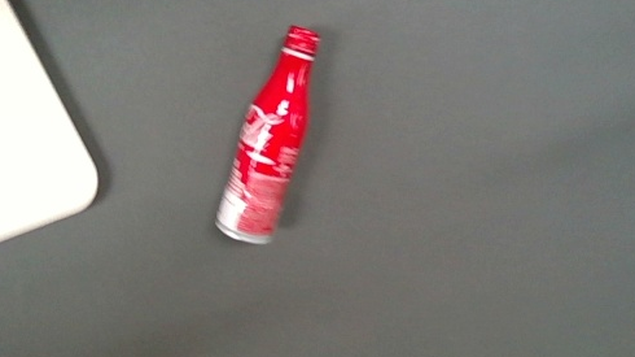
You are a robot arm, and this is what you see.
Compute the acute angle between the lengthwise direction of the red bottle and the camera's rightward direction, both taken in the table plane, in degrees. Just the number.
71

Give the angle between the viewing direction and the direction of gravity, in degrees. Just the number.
14

